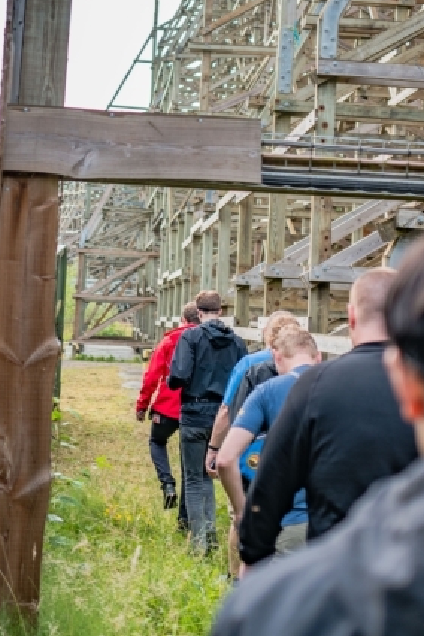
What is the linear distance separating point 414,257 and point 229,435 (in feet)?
13.2

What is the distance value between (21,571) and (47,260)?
3.79 ft

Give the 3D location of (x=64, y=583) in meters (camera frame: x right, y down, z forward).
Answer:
(-0.66, 1.18, 5.69)

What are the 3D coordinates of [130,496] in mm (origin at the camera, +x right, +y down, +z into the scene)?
(-589, 1280, 9138)

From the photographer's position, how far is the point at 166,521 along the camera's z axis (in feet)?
27.1

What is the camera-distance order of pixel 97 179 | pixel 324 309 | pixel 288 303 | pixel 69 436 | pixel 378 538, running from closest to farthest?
pixel 378 538
pixel 97 179
pixel 324 309
pixel 69 436
pixel 288 303

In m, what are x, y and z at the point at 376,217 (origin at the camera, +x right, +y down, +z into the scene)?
(1.41, -0.87, 10.69)

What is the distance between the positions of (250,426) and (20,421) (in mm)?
971

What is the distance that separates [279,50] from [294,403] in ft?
30.3

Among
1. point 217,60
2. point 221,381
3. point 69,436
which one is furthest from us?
point 217,60

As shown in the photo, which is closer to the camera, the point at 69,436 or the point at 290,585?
the point at 290,585

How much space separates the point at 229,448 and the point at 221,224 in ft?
39.2

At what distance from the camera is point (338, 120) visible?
43.3 ft

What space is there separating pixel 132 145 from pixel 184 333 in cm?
354

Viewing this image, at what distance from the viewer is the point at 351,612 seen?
1.11 meters

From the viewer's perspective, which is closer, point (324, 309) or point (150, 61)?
point (324, 309)

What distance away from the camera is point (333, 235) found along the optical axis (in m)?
10.8

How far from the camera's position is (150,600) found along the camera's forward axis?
227 inches

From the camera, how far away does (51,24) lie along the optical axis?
465cm

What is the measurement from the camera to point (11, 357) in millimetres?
4738

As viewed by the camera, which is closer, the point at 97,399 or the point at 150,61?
the point at 97,399

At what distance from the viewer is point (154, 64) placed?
35637 mm

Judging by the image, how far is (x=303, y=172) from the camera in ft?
16.5
